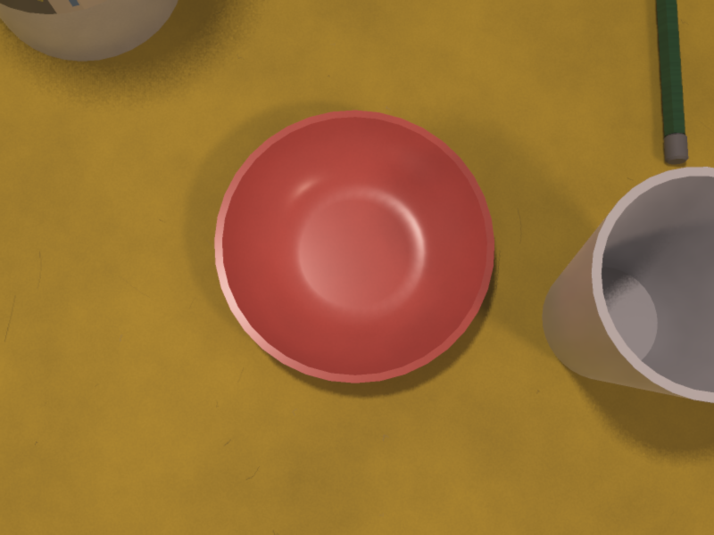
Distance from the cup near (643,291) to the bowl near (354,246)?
12.5 centimeters
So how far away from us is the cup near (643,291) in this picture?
31.7 centimeters
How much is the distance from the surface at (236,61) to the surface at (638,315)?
21.0 centimeters
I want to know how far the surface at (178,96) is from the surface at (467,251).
14.6 centimeters
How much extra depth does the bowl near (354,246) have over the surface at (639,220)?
5.1 centimeters
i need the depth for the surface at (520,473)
30.4 centimeters
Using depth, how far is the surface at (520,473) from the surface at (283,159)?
16.3 centimeters
